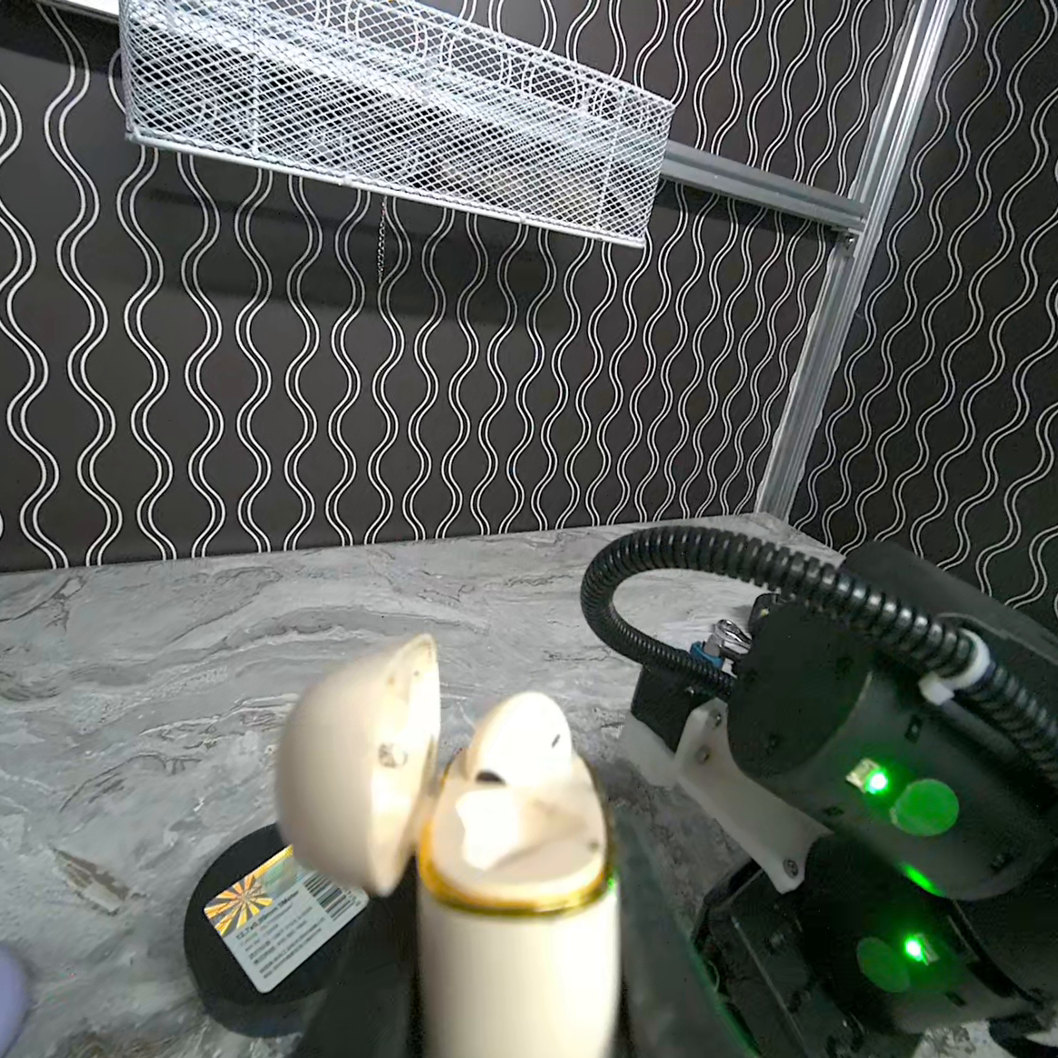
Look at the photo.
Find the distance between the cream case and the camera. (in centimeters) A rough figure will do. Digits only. 6
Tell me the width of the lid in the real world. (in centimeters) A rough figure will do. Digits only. 2
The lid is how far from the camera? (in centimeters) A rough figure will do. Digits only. 7
